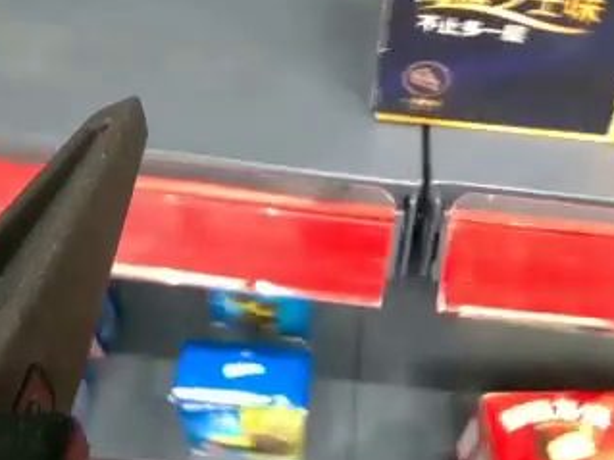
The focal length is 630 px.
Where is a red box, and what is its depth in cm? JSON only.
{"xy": [568, 432], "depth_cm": 45.9}
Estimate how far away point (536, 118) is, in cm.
24.0
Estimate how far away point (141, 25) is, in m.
0.278
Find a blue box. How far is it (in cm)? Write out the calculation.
Pixel: (239, 397)
Edge pixels: (172, 393), (306, 407)
Apparent size = sqrt((306 - 172)^2 + (407 - 393)^2) = 135 px
Real size: about 9.6 cm
Depth = focal length * real size / apparent size = 630 * 9.6 / 135 = 44.8 cm
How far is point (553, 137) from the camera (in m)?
0.246
